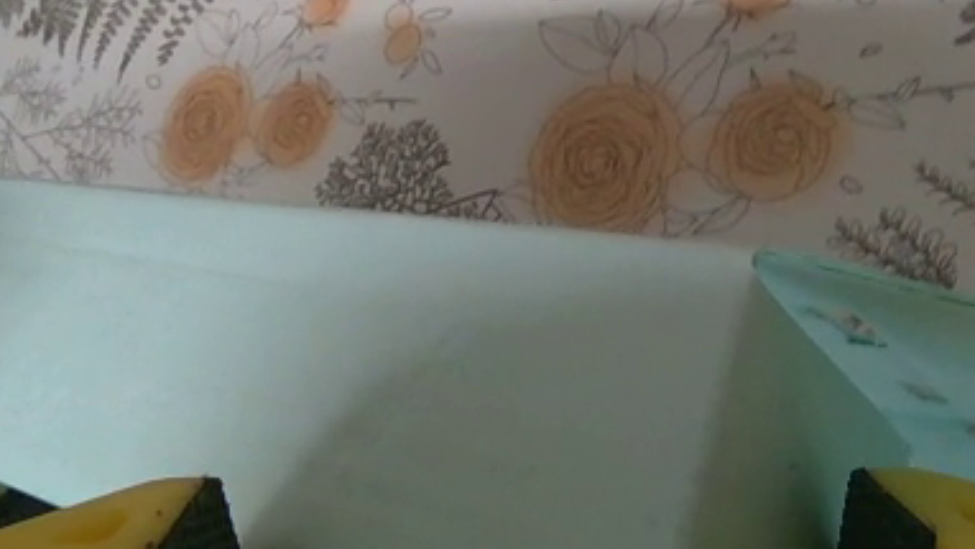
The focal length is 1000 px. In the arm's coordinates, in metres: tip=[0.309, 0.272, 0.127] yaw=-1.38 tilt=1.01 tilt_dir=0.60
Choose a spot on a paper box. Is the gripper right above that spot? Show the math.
Paper box: pixel (470, 473)
Spot straight below the gripper: (540, 519)
Gap right in the picture ≈ 0.001 m
Gap up in the picture ≈ 0.003 m
Picture right, in the arm's axes = (cos(yaw), sin(yaw)) = (cos(-1.38), sin(-1.38)) = (0.190, -0.982)
Picture up, in the arm's axes = (-sin(yaw), cos(yaw)) = (0.982, 0.190)
Move = gap right × picture right + gap up × picture up = 0.001 × (0.190, -0.982) + 0.003 × (0.982, 0.190) = (0.003, 0.000) m
Goal = tip + move = (0.309, 0.272) + (0.003, 0.000) = (0.312, 0.272) m
Distance to move = √(0.003² + 0.000²) = 0.003 m
Lined up (within 0.02 m)? 0.003 < 0.02, so yes
